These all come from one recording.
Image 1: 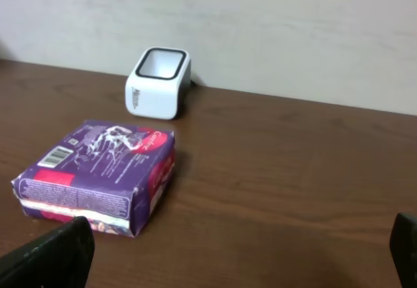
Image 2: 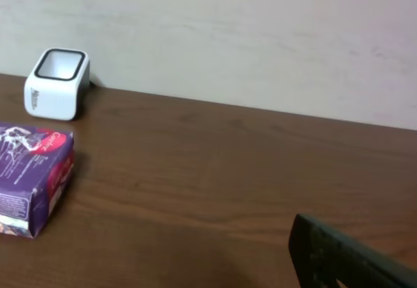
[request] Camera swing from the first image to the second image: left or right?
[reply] right
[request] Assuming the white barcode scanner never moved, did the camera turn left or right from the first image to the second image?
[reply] right
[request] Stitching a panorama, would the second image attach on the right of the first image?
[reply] yes
